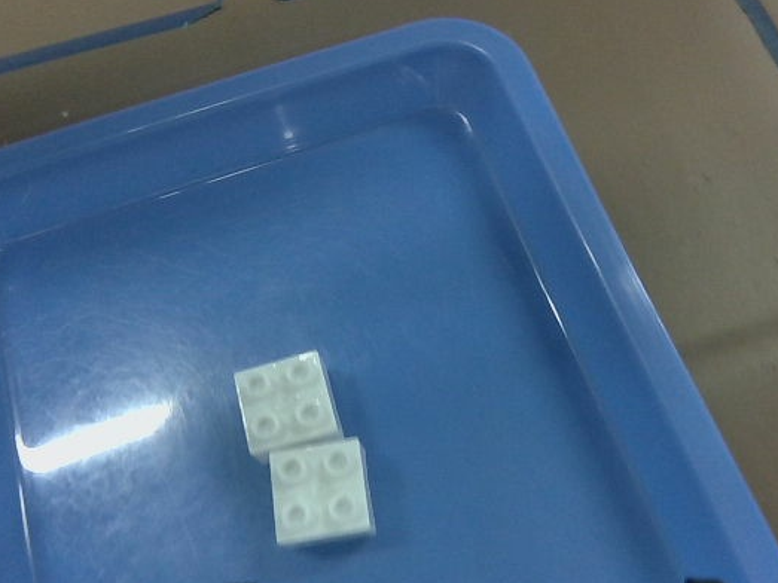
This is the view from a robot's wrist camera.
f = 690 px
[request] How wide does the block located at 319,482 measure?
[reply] 32 mm.
